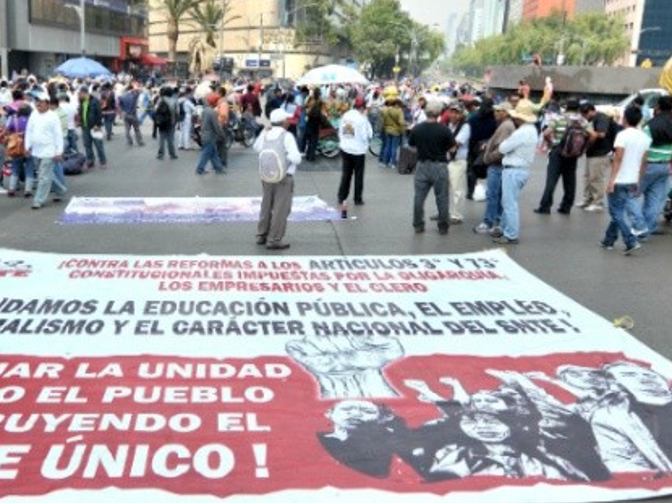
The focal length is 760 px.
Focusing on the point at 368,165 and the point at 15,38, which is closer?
the point at 368,165

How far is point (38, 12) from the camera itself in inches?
2016

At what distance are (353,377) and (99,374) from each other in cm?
165

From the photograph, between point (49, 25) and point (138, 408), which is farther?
point (49, 25)

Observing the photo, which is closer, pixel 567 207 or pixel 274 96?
pixel 567 207

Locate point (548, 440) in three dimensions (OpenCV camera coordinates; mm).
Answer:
(1167, 1044, 4208)

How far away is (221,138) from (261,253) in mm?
7572

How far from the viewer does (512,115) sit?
30.6 ft

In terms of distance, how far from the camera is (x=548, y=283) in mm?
7720

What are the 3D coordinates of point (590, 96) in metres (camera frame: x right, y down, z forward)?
(16.54, -10.12, 49.75)

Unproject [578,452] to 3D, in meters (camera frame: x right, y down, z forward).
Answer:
(1.30, 1.08, 4.11)

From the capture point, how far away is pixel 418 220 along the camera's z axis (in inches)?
393

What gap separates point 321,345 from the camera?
5.53 metres

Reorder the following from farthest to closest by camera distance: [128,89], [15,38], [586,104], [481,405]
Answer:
[15,38]
[128,89]
[586,104]
[481,405]

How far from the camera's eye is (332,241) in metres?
9.31

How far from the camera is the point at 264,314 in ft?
20.3

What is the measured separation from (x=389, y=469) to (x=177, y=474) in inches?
41.8

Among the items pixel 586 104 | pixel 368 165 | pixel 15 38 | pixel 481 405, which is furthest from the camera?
pixel 15 38

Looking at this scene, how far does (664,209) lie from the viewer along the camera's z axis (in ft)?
36.7

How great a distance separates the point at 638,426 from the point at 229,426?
7.71ft

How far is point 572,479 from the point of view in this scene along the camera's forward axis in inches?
152

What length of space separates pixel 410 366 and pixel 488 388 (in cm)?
57

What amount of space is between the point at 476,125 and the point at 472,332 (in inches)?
264
